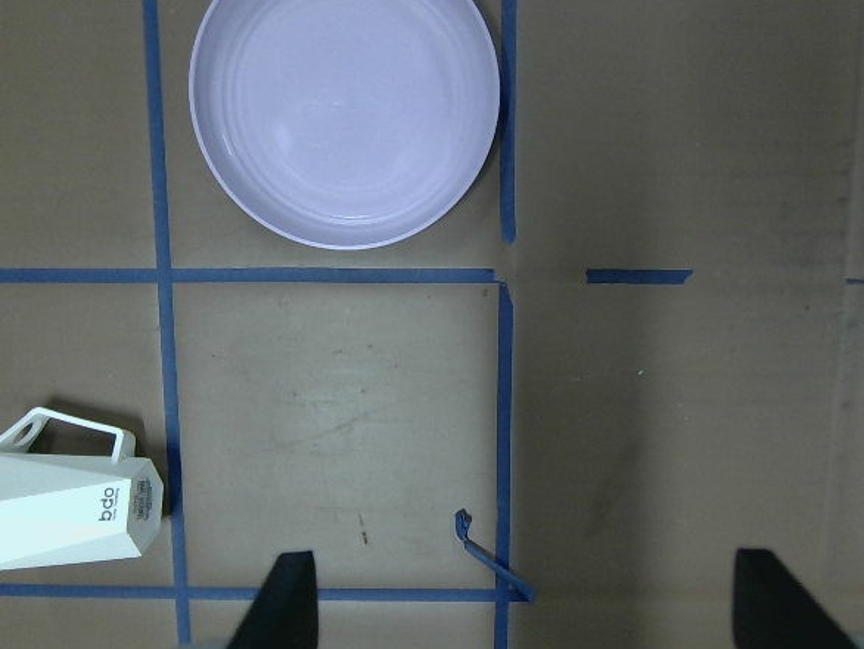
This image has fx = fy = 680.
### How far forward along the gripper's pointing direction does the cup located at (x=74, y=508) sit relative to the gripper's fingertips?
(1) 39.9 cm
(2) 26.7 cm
(2)

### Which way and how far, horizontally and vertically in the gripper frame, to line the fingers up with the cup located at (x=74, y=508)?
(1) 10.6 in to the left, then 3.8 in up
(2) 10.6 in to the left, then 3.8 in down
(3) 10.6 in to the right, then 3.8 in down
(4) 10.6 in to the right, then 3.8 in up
(2)

